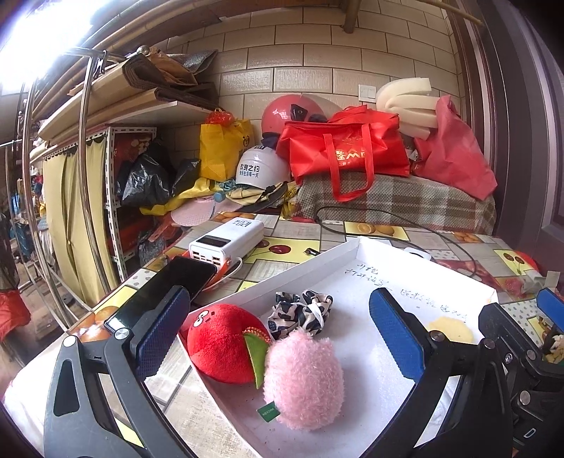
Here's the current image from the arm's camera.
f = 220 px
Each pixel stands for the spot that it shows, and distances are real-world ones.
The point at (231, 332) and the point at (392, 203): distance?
61 centimetres
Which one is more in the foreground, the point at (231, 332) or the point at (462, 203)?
The point at (231, 332)
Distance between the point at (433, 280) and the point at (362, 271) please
11 centimetres
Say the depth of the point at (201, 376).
12 centimetres
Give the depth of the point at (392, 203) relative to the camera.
59 centimetres
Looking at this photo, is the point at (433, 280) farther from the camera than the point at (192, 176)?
No
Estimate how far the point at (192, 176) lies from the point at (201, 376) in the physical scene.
77 centimetres
